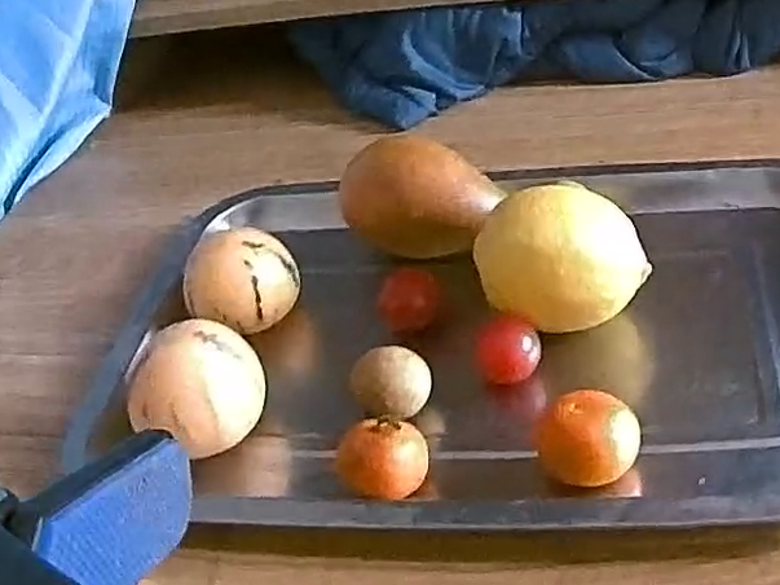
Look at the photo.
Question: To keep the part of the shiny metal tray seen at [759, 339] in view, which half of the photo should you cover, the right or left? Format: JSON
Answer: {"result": "left"}

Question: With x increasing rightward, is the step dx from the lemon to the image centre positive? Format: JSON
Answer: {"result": "no"}

